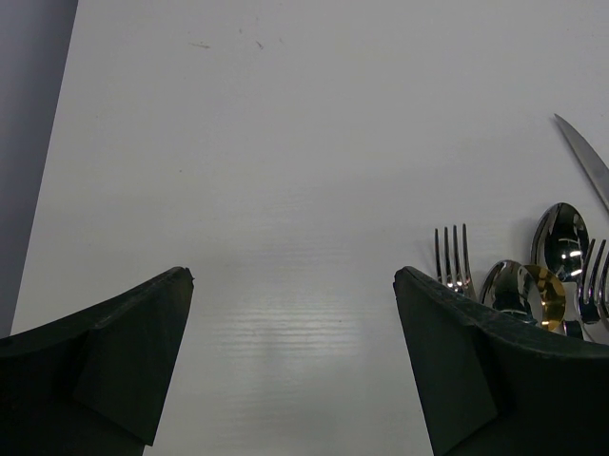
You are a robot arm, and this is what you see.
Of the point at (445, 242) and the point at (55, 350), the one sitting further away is the point at (445, 242).
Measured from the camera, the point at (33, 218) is thirty-one centimetres away.
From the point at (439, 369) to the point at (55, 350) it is nine centimetres.
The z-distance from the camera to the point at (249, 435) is twenty-four centimetres.
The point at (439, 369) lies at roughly ten centimetres from the camera.
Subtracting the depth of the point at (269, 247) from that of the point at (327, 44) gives six centimetres.
